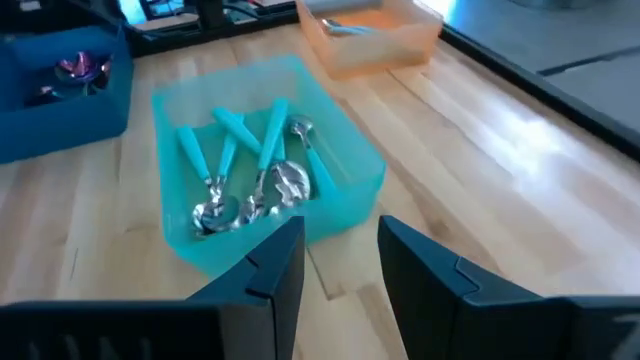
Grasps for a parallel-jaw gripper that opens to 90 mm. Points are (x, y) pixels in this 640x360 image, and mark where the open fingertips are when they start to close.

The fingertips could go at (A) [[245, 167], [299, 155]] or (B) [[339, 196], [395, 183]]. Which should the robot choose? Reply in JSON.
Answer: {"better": "A", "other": "off_balance"}

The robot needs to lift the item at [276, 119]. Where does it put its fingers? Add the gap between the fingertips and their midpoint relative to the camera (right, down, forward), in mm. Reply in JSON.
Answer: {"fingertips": [[250, 166], [295, 152]], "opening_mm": 53, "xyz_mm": [-52, -24, 375]}

